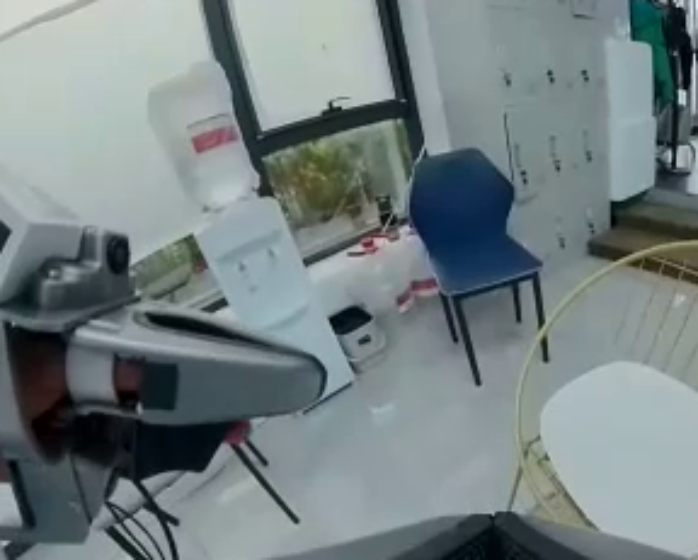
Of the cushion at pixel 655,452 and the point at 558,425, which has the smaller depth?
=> The cushion at pixel 655,452
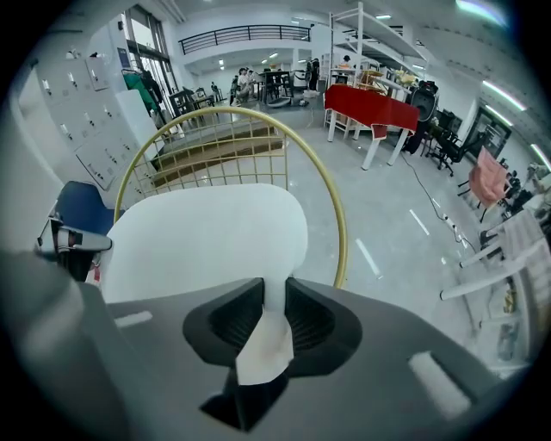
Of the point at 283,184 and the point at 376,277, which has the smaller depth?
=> The point at 376,277
